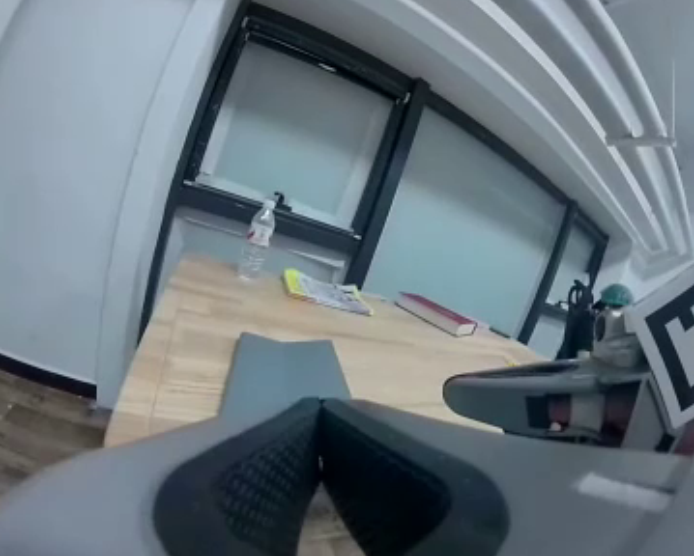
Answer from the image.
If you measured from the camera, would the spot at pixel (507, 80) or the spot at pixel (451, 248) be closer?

Of the spot at pixel (507, 80) and the spot at pixel (451, 248), the one in front from the camera's view is the spot at pixel (507, 80).

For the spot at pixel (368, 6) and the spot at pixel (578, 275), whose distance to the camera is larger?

Of the pair the spot at pixel (368, 6) and the spot at pixel (578, 275), the one farther out is the spot at pixel (578, 275).

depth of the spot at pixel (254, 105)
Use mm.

Relative to the camera, the spot at pixel (254, 105) sits at a depth of 1122 millimeters.

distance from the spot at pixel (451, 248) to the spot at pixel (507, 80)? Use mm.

The segment joining the spot at pixel (451, 248) and the spot at pixel (507, 80) has a length of 991 millimeters.

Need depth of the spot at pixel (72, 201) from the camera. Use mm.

The range from the camera to the spot at pixel (72, 201) is 704 millimeters.

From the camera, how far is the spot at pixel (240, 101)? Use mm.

Relative to the camera, the spot at pixel (240, 101) sits at a depth of 1095 millimeters.

